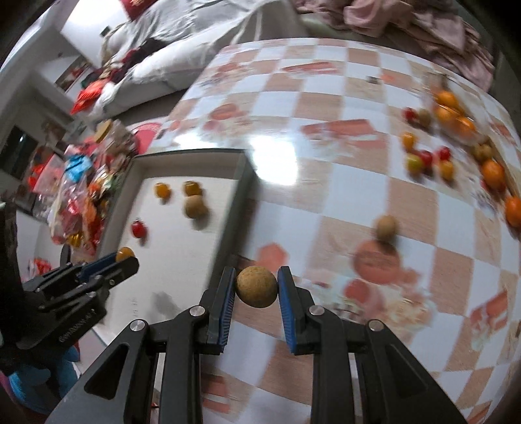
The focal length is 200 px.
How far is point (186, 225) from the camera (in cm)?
23.1
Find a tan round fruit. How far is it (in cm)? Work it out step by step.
Position in the image: (257, 286)
Edge pixels: (256, 265), (256, 308)
Apparent size = 308 - 265 = 43 px
Actual size ≈ 2.5 cm
Distance from the camera = focal length · actual size / apparent size = 200 · 2.5 / 43 = 11.6 cm
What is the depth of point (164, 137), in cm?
31.8
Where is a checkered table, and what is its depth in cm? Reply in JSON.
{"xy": [342, 183], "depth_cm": 19.3}
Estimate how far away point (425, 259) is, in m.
0.141
